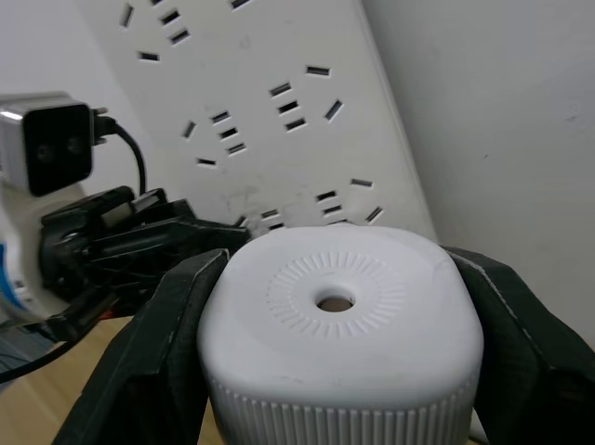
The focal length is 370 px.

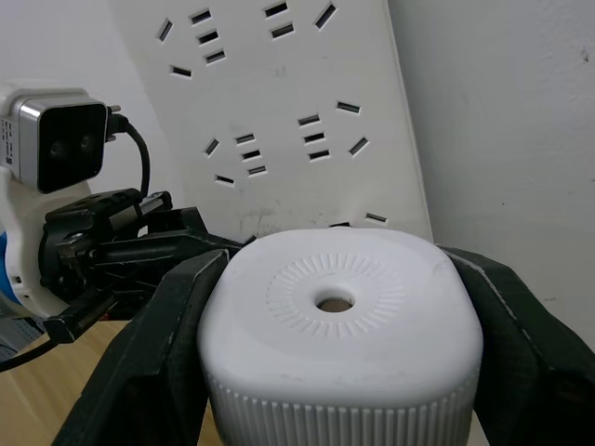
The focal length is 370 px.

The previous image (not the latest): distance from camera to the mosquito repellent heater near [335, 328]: 71 mm.
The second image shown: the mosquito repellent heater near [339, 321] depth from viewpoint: 73 mm.
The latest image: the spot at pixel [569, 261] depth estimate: 154 mm.
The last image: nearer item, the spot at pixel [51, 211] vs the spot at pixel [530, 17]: The spot at pixel [530, 17].
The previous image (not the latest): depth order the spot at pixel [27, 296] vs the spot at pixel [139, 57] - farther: The spot at pixel [27, 296].
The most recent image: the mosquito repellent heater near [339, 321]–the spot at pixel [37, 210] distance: 157 mm.
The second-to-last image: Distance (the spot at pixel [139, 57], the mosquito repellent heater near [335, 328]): 106 mm.
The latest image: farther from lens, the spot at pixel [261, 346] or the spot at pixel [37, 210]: The spot at pixel [37, 210].
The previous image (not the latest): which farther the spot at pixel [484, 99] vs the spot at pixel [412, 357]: The spot at pixel [484, 99].
